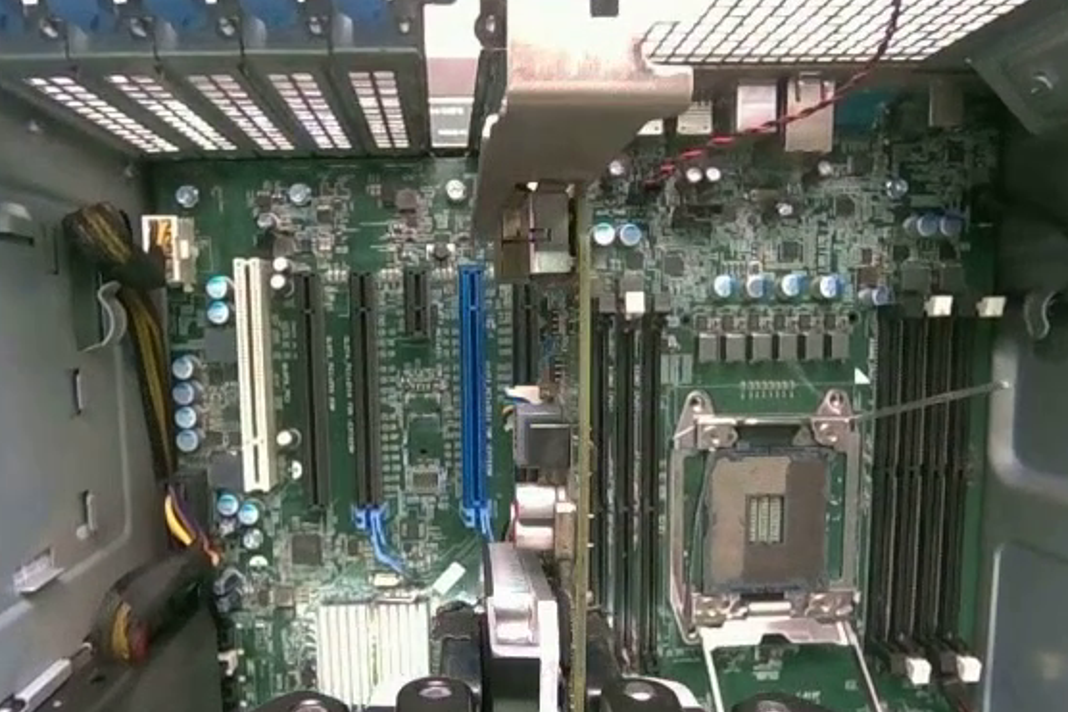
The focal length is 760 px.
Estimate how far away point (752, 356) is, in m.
0.289
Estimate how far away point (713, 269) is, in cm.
29.2
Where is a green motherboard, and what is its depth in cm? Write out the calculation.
Position in the image: (761, 281)
Edges: (184, 418), (985, 428)
Apparent size = √((985 − 184)² + (428 − 418)²) = 801 px
Actual size ≈ 31.6 cm
Distance = focal length × actual size / apparent size = 760 × 31.6 / 801 = 30.0 cm
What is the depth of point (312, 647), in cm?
30.1
